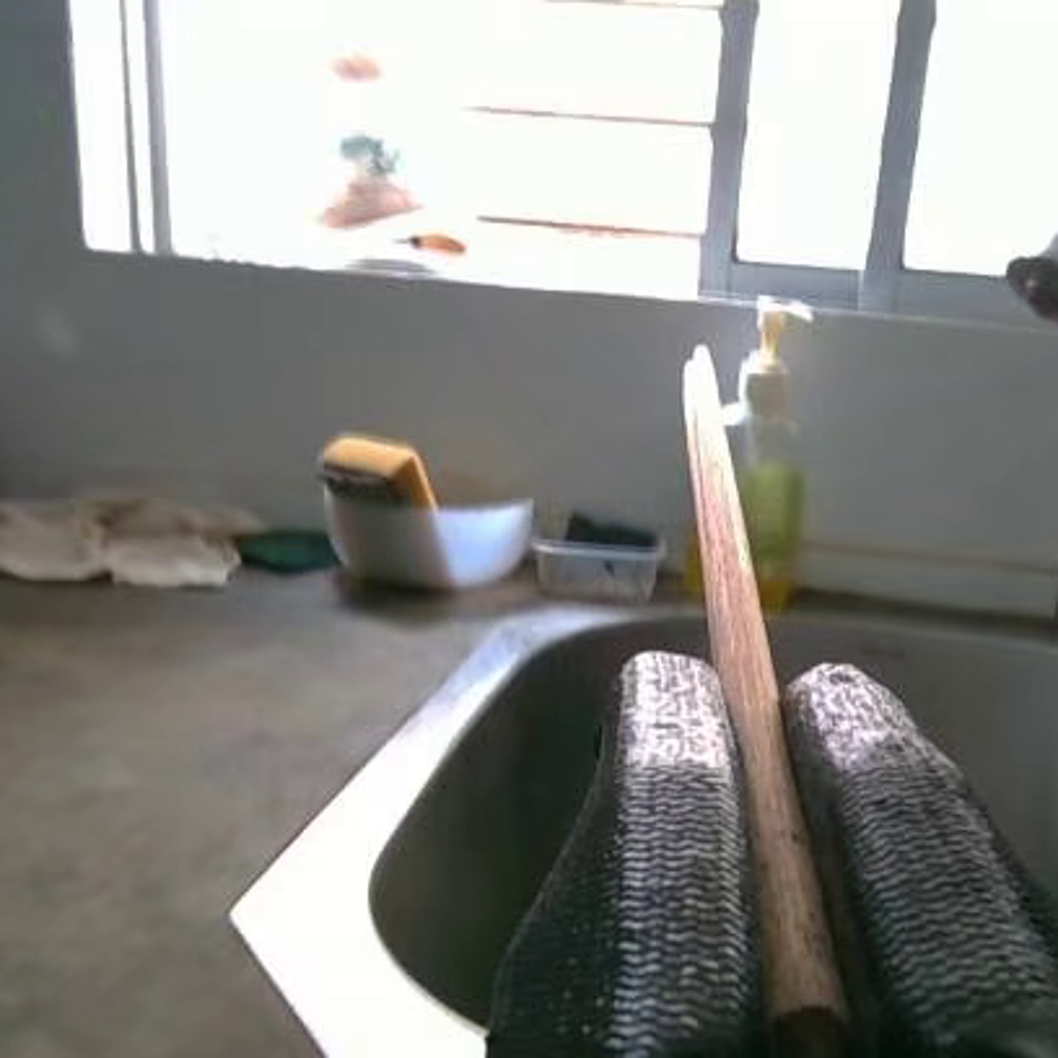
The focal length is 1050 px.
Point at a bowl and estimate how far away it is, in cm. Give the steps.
Position in the image: (411, 545)
Opposite edges: (330, 536), (527, 546)
Apparent span = √((527 − 330)² + (546 − 536)²) = 197 px
Real span ≈ 12.1 cm
Distance from the camera = focal length × real span ÷ apparent span = 1050 × 12.1 ÷ 197 = 64.5 cm
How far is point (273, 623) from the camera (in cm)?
56.4
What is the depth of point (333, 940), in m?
0.29
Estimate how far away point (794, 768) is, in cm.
8.9
